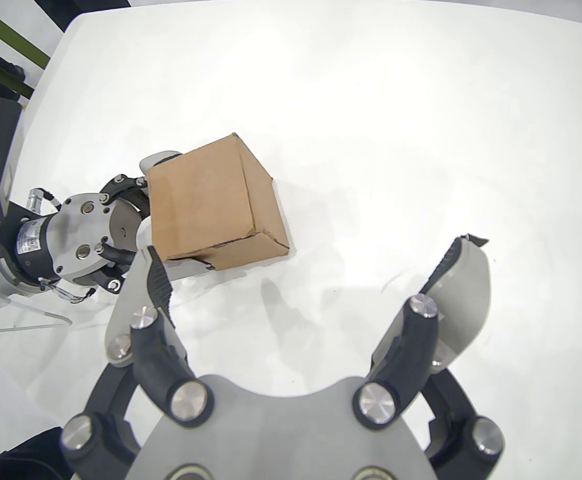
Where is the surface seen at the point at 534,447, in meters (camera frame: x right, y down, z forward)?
(0.185, 0.160, 0.171)

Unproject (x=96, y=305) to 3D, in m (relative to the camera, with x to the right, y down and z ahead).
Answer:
(-0.236, 0.078, 0.297)

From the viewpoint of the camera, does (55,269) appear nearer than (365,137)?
Yes

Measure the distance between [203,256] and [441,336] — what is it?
0.534 ft

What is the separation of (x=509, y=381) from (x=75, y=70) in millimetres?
685

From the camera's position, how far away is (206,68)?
30.0 centimetres

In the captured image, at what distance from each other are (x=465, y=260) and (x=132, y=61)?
47.3 centimetres

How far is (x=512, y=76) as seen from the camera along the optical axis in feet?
0.67

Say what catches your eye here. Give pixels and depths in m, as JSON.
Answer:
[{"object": "carton", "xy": [203, 201], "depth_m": 0.179}]

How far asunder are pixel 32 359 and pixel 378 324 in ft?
1.47

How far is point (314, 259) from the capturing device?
23.5cm

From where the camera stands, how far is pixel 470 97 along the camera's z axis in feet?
0.70

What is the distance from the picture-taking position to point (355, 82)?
246 mm

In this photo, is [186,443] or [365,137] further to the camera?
[365,137]

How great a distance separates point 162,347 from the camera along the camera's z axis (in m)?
0.07

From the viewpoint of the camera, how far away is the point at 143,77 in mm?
328

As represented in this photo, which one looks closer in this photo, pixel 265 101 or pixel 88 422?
pixel 88 422

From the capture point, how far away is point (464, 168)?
209 millimetres
